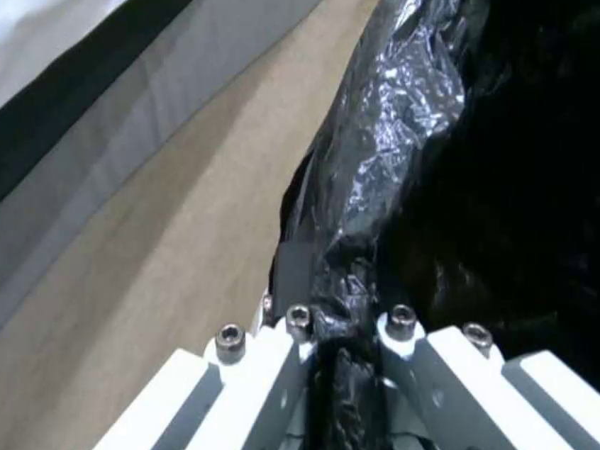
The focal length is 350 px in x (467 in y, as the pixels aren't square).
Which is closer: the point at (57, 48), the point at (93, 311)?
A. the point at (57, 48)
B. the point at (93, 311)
A.
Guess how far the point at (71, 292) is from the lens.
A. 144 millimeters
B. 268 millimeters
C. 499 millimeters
C.
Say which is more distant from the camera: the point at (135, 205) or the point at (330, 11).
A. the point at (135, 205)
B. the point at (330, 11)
B.
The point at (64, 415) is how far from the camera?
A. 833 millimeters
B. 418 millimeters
B.
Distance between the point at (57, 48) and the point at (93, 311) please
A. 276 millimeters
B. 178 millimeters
A.
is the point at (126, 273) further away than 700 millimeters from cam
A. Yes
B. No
B.
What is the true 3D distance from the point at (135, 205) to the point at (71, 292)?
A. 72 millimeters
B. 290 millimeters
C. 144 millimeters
C.
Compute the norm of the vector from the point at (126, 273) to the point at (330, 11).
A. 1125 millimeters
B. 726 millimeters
B.
